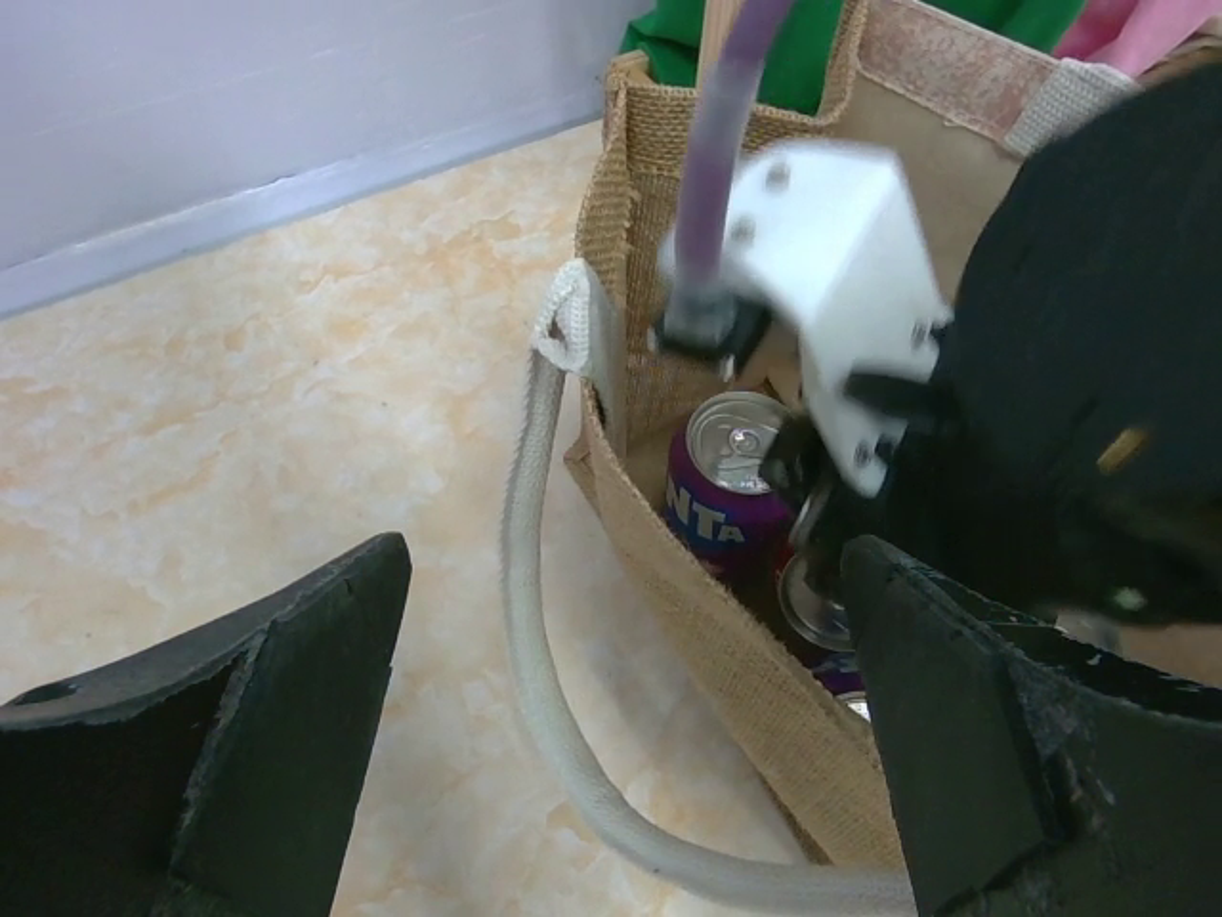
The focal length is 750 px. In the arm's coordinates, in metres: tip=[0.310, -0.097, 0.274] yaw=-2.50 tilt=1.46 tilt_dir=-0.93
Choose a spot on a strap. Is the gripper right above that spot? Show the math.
Strap: at (562, 348)
Going straight down, the gripper lands at: (627, 791)
Error right in the picture ≈ -0.016 m
Error up in the picture ≈ 0.058 m
Picture right, in the arm's axes = (cos(yaw), sin(yaw)) = (cos(-2.50), sin(-2.50)) = (-0.801, -0.598)
Picture up, in the arm's axes = (-sin(yaw), cos(yaw)) = (0.598, -0.801)
Move = error right × picture right + error up × picture up = -0.016 × (-0.801, -0.598) + 0.058 × (0.598, -0.801) = (0.048, -0.037) m
Goal = tip + move = (0.310, -0.097) + (0.048, -0.037) = (0.358, -0.134) m
Length of the move = √(0.048² + (-0.037)²) = 0.061 m
Lined up (within 0.02 m)? 0.061 ≥ 0.02, so no
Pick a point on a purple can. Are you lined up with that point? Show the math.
Purple can: at (722, 511)
Going straight down, the gripper lands at: (627, 791)
Error right in the picture ≈ 0.042 m
Error up in the picture ≈ 0.096 m
Picture right, in the arm's axes = (cos(yaw), sin(yaw)) = (cos(-2.50), sin(-2.50)) = (-0.801, -0.598)
Picture up, in the arm's axes = (-sin(yaw), cos(yaw)) = (0.598, -0.801)
Move = error right × picture right + error up × picture up = 0.042 × (-0.801, -0.598) + 0.096 × (0.598, -0.801) = (0.024, -0.102) m
Goal = tip + move = (0.310, -0.097) + (0.024, -0.102) = (0.334, -0.199) m
Length of the move = √(0.024² + (-0.102)²) = 0.105 m
Lined up (within 0.02 m)? 0.105 ≥ 0.02, so no
